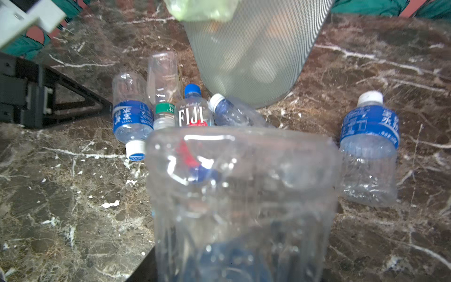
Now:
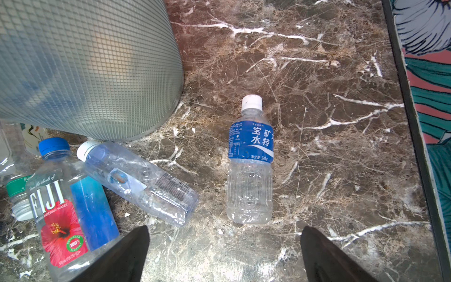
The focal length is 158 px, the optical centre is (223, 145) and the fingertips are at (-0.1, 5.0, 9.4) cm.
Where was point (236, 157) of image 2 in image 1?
[361, 133]
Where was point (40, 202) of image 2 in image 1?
[187, 117]
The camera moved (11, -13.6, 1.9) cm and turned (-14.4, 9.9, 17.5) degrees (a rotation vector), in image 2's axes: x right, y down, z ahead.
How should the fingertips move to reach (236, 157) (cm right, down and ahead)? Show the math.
Match in image 1: (361, 133)
Lens distortion: small
With the camera's turn undone = (361, 133) rotated by (14.4, -9.9, -17.5) degrees = (313, 60)
Shift in y = 60 − 157 = -97 px
Pixels from centre = 60 − 145 = -85 px
Depth = (focal length × move down − pixels from centre × move ahead) ÷ shift = (158 × (-13.6) − (-85) × 1.9) ÷ (-97) = (-2148.8 − (-161.5)) ÷ (-97) = -1987.3 ÷ (-97) = 20.5 cm
Right of the camera = (x − centre x) × depth ÷ focal length = (236 − 223) × 20.5 ÷ 158 = 1.7 cm
Down from the camera = (y − centre y) × depth ÷ focal length = (157 − 145) × 20.5 ÷ 158 = 1.6 cm
From the fingertips = (right, down, depth) − fingertips = (1.7, 1.6, 20.5) − (-0.1, 5.0, 9.4) = (1.8, -3.4, 11.1) cm
Would closing now pinch that exact spot? no
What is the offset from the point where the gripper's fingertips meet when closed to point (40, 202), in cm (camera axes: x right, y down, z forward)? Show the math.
Match in image 1: (187, 117)
Lens distortion: small
With the camera's turn undone = (187, 117) rotated by (14.4, -9.9, -17.5) degrees = (139, 89)
Shift in y = 89 − 202 = -113 px
Pixels from centre = 89 − 145 = -56 px
Depth = (focal length × move down − pixels from centre × move ahead) ÷ shift = (158 × (-13.6) − (-56) × 1.9) ÷ (-113) = (-2148.8 − (-106.4)) ÷ (-113) = -2042.4 ÷ (-113) = 18.1 cm
Right of the camera ≈ -21.0 cm
Down from the camera ≈ 6.1 cm
From the fingertips = (right, down, depth) − fingertips = (-21.0, 6.1, 18.1) − (-0.1, 5.0, 9.4) = (-20.9, 1.1, 8.7) cm
Would closing now pinch that exact spot? no
